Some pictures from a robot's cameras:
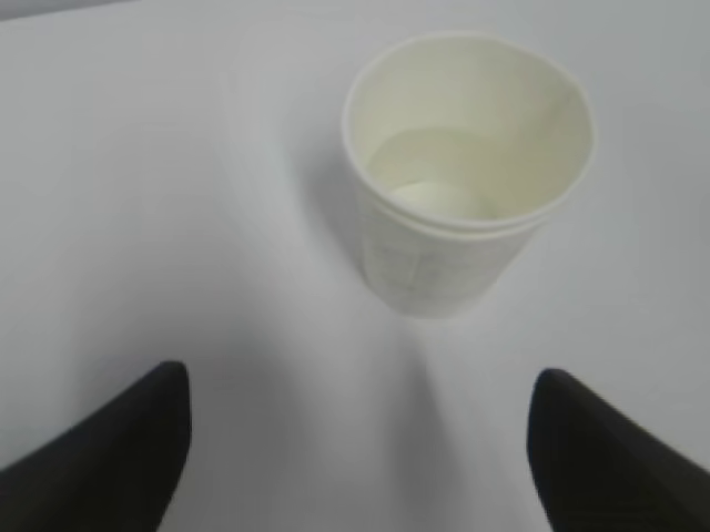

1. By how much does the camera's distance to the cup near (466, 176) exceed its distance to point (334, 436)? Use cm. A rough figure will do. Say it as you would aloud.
three centimetres
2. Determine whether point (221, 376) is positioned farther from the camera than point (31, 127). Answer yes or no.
no
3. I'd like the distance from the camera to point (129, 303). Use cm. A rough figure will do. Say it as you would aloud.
twenty-one centimetres
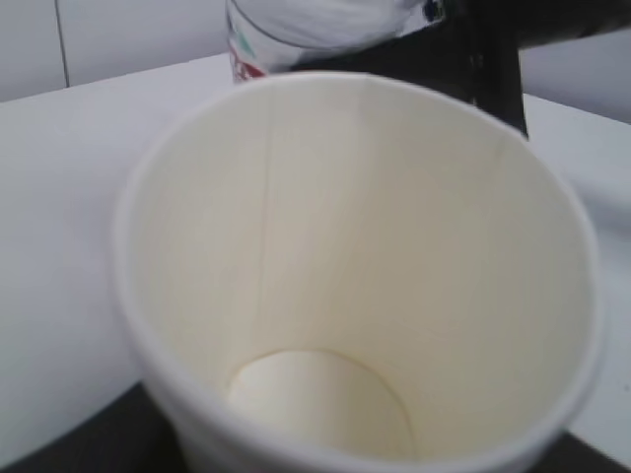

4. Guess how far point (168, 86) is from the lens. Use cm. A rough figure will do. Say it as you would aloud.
forty-three centimetres
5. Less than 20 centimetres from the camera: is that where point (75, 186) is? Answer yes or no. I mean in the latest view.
no
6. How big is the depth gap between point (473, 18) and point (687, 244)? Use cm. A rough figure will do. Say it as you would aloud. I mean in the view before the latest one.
eight centimetres
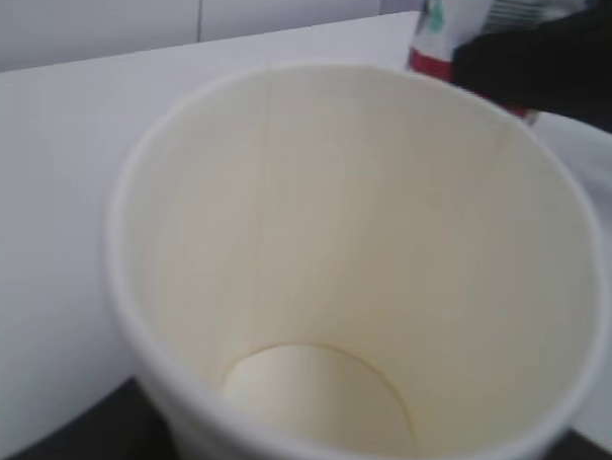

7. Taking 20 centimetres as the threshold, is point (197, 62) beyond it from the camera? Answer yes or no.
yes
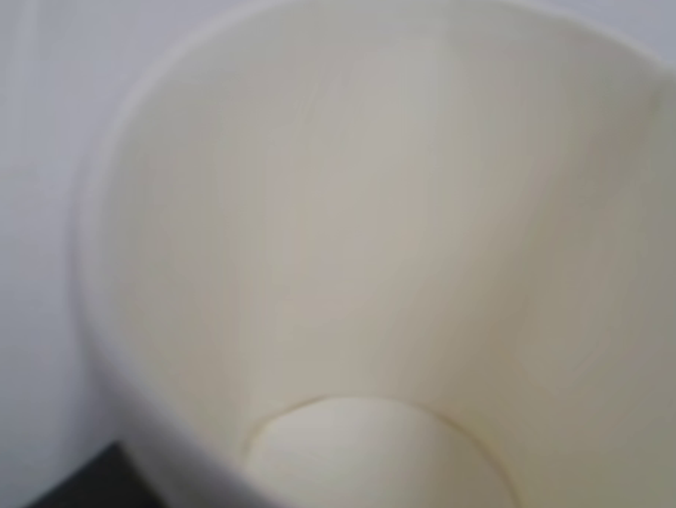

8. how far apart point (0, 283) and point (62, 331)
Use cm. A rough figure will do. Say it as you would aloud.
two centimetres
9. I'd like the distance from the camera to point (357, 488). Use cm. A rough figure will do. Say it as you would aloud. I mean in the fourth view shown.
fourteen centimetres
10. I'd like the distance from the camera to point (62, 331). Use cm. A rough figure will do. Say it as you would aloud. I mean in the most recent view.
fifteen centimetres
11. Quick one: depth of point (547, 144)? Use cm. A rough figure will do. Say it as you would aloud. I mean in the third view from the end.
forty-four centimetres
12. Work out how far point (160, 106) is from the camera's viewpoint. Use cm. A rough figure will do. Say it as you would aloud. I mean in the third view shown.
thirty-two centimetres
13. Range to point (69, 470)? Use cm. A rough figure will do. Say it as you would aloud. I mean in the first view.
seven centimetres
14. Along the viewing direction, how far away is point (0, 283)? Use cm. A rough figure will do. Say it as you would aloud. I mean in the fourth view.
sixteen centimetres
